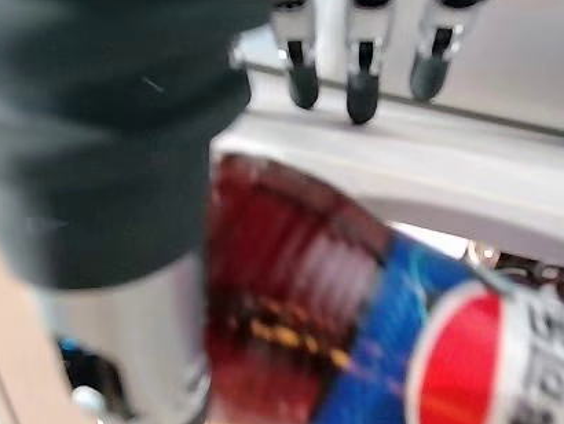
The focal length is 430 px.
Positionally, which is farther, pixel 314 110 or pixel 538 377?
pixel 314 110

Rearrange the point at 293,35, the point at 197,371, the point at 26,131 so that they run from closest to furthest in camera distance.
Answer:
1. the point at 26,131
2. the point at 197,371
3. the point at 293,35

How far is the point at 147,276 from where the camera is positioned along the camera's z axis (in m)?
0.07

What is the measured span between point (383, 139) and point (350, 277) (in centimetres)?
7.9

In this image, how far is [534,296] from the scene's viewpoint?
101 millimetres

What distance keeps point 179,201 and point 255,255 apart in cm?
3.6

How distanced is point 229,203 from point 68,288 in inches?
1.70

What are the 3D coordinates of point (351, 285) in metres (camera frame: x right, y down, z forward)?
(0.016, 0.016, 0.095)

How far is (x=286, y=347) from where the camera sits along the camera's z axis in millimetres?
93

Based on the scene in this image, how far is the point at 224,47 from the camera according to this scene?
0.188ft

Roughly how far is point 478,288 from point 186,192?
0.07 meters

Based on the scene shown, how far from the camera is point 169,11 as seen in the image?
48 mm

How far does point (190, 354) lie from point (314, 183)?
4.9 cm

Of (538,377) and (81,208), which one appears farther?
(538,377)

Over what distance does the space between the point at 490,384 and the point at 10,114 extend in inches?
3.73

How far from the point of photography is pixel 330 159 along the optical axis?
14.2 centimetres

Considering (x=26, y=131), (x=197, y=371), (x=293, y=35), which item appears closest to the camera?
(x=26, y=131)

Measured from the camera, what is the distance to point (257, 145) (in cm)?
14.5

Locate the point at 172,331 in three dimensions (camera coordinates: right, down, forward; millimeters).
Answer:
(-18, 20, 74)

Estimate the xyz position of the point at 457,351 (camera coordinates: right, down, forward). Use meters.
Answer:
(0.037, 0.030, 0.090)

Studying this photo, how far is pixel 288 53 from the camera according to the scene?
143 millimetres

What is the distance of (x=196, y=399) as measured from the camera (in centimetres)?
8.6
